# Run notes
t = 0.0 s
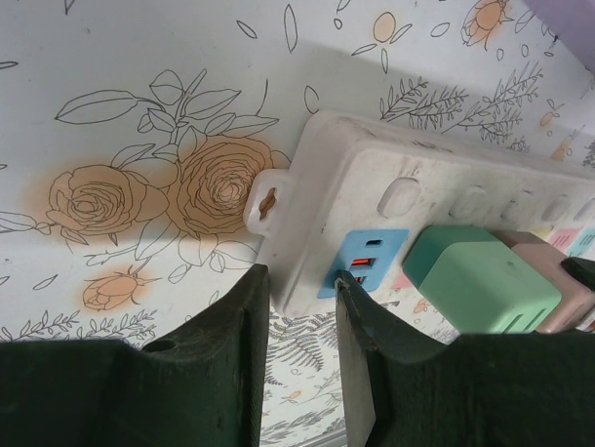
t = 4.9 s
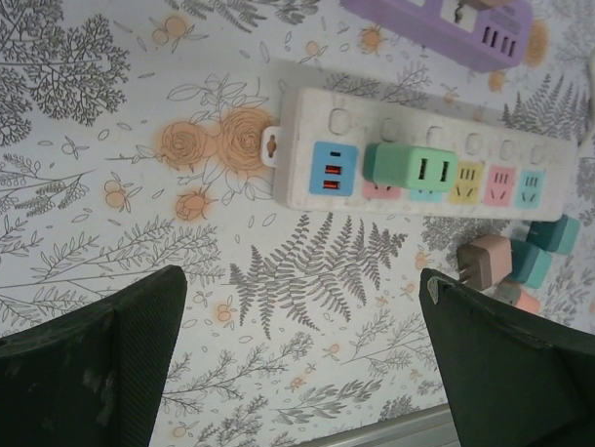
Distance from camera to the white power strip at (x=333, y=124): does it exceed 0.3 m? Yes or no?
No
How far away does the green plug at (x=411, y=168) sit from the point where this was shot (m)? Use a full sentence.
The green plug at (x=411, y=168) is at a depth of 0.223 m.
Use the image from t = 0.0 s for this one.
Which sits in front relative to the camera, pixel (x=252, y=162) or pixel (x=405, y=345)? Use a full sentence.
Comparing pixel (x=252, y=162) and pixel (x=405, y=345), the smaller distance from the camera belongs to pixel (x=405, y=345).
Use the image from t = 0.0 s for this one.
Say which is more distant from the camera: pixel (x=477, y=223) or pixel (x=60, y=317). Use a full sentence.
Comparing pixel (x=60, y=317) and pixel (x=477, y=223), the more distant object is pixel (x=477, y=223).
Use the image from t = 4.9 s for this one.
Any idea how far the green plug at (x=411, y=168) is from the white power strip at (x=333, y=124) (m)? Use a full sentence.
Measured point to point, the green plug at (x=411, y=168) and the white power strip at (x=333, y=124) are 0.058 m apart.
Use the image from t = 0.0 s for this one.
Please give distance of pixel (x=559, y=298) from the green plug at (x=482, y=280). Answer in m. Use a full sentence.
Measured point to point, pixel (x=559, y=298) and the green plug at (x=482, y=280) are 0.033 m apart.
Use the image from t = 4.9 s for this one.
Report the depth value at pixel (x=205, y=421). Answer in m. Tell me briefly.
The picture puts pixel (x=205, y=421) at a depth of 0.288 m.
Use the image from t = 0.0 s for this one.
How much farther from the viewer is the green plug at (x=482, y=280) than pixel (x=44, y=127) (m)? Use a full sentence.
The extra depth of the green plug at (x=482, y=280) over pixel (x=44, y=127) is 0.034 m.
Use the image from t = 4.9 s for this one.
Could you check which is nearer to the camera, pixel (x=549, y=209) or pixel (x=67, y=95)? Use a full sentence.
Pixel (x=549, y=209) and pixel (x=67, y=95) differ in depth, and the closer of them is pixel (x=67, y=95).
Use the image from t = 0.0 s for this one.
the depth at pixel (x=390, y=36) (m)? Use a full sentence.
The estimated depth of pixel (x=390, y=36) from the camera is 0.131 m.
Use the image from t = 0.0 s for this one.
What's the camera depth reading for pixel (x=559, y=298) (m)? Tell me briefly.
The camera is separated from pixel (x=559, y=298) by 0.140 m.
